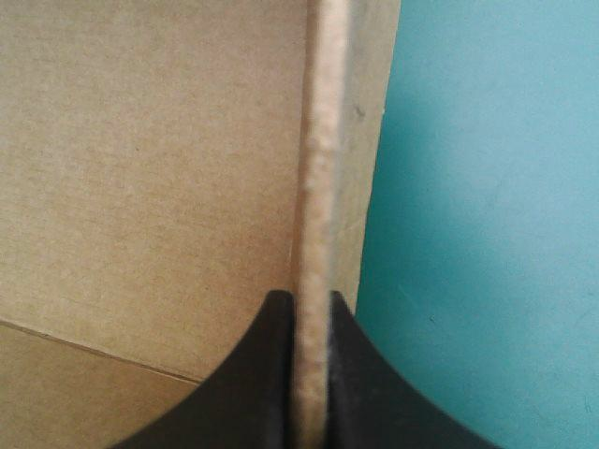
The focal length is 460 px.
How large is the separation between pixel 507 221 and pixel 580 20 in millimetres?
110

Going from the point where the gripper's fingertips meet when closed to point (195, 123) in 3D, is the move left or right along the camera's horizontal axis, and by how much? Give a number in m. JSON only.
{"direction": "left", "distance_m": 0.038}

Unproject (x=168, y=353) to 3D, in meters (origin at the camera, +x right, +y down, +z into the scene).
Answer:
(-0.051, 0.060, 0.184)

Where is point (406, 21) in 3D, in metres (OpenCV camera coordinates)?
(0.062, -0.105, 0.269)

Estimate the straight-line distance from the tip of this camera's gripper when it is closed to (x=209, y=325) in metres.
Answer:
0.068

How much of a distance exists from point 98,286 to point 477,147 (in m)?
0.199

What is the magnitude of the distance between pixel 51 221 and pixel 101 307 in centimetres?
3.9

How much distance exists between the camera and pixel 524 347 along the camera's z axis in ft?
0.785

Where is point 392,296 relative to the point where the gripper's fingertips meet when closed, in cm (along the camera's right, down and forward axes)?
(5.2, 2.1, 13.8)

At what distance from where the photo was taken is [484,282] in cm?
24.7

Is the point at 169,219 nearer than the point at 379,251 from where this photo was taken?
Yes

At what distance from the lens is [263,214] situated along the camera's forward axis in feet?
0.545

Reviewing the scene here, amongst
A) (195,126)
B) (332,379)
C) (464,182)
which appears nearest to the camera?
(332,379)

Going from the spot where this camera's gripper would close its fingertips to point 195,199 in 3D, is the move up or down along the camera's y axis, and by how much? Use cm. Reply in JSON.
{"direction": "up", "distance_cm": 3.3}

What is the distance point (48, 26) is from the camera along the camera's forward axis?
0.570 ft

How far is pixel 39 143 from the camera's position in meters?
0.181

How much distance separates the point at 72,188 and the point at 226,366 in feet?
0.419

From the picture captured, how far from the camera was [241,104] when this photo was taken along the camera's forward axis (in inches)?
6.35

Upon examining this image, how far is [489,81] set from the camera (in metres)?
0.253

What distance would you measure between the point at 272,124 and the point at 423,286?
14.4cm

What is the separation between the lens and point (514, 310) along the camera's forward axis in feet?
0.793

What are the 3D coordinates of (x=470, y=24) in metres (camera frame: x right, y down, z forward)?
(0.095, -0.098, 0.258)

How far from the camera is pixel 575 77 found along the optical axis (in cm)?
24.0

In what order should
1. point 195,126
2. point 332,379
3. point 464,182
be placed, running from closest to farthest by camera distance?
point 332,379, point 195,126, point 464,182

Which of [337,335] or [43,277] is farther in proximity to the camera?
[43,277]

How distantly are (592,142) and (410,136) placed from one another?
9.0cm
